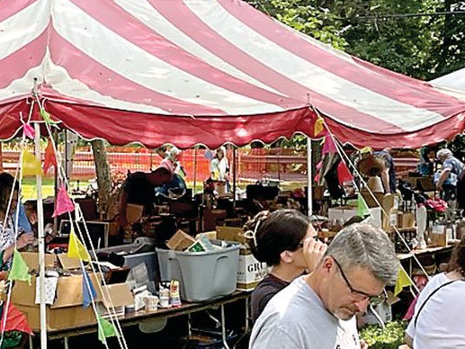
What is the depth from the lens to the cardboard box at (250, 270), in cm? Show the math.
Edges: (248, 251), (248, 289)
Real size across the view ≈ 30.7 cm
Size in the image = 289 - 251 = 38 px
Focal length ≈ 890 px
Depth = focal length * real size / size in the image = 890 * 30.7 / 38 = 719.0 cm
